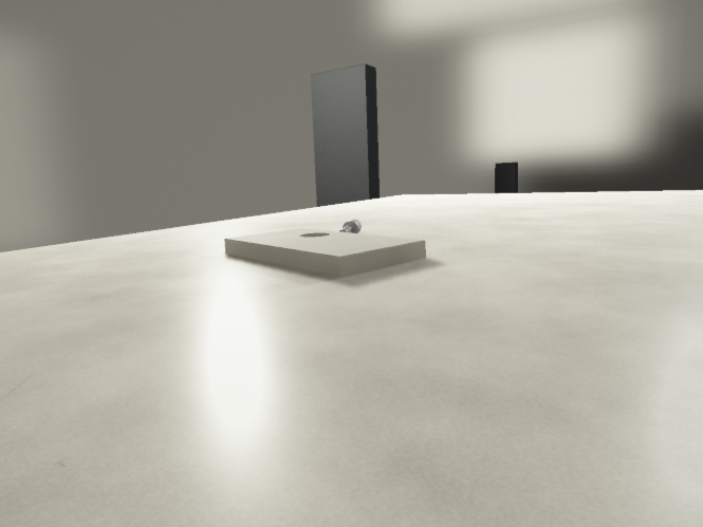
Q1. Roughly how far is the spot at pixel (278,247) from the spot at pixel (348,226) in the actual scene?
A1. Approx. 11 cm.

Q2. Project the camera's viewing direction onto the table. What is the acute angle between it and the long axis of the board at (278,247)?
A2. Approx. 42°.

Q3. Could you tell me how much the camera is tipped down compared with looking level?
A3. Approx. 11°.

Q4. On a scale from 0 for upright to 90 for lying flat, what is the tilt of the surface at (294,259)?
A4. Approx. 0°.

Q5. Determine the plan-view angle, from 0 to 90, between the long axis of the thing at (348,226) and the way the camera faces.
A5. Approx. 11°.

